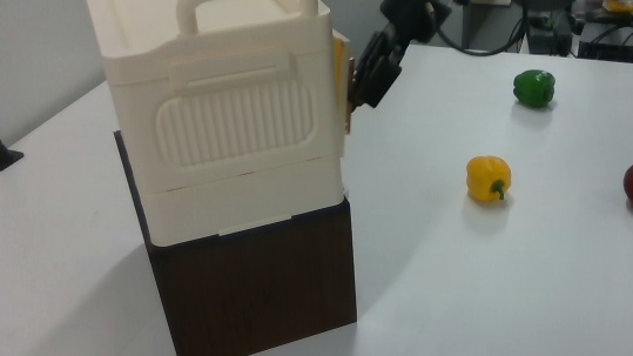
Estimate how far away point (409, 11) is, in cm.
83.4
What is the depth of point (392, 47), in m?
0.847
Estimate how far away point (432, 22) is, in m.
0.845
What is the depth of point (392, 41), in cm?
84.7
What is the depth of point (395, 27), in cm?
85.4
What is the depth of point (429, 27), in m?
0.847
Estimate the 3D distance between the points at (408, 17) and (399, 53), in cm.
4.3
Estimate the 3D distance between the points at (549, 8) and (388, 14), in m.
0.197
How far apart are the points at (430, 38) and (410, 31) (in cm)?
3.2
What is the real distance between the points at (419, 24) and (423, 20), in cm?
0.6
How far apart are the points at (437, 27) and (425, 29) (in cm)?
1.8
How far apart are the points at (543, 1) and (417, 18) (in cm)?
16.1
